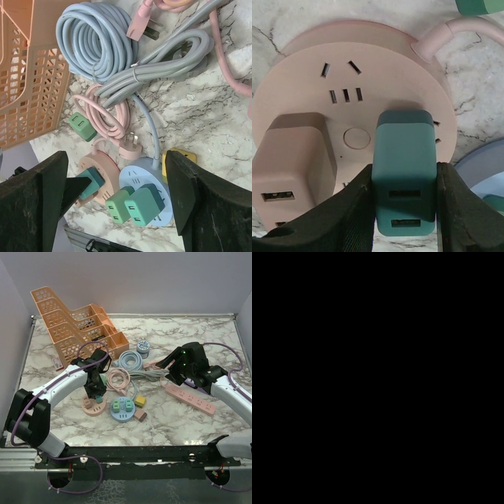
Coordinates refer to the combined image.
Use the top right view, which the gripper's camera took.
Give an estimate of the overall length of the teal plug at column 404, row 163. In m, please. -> Approximately 0.056 meters
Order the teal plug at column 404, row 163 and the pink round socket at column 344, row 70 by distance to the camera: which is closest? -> The teal plug
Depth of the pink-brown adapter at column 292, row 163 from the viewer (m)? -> Approximately 0.133 meters
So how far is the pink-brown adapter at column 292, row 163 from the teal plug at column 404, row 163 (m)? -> Approximately 0.047 meters
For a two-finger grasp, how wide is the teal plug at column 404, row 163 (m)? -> Approximately 0.025 meters
